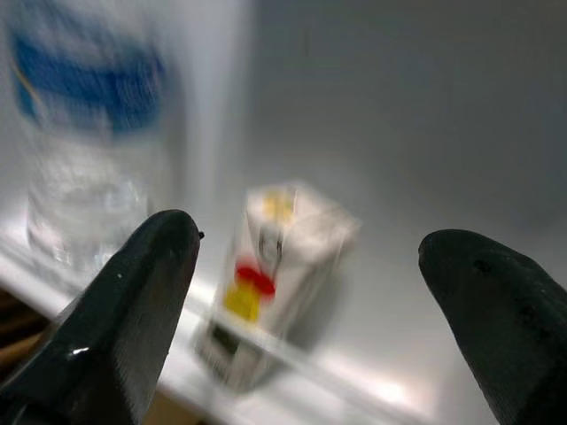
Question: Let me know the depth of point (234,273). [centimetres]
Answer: 14.9 cm, roughly.

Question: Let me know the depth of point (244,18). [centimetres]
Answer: 17.0 cm, roughly.

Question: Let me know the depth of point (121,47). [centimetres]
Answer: 14.4 cm, roughly.

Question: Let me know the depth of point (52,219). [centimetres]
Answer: 18.4 cm, roughly.

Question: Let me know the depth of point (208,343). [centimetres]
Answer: 16.6 cm, roughly.

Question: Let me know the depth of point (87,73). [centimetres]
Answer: 14.3 cm, roughly.

